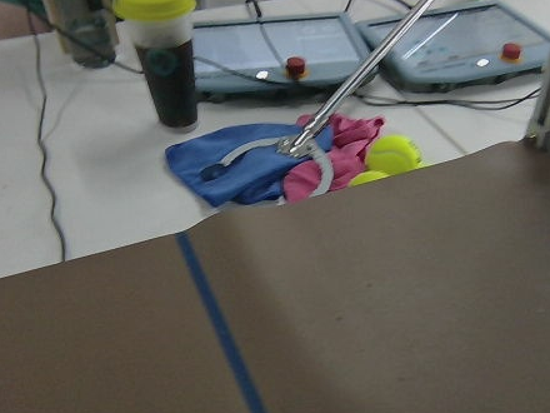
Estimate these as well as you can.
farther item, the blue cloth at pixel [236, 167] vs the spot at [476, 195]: blue cloth at pixel [236, 167]
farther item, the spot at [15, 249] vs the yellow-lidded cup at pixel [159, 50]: yellow-lidded cup at pixel [159, 50]
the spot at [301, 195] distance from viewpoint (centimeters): 68
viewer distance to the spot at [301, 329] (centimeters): 44
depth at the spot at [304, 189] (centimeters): 69
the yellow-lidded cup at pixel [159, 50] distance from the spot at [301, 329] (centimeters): 43
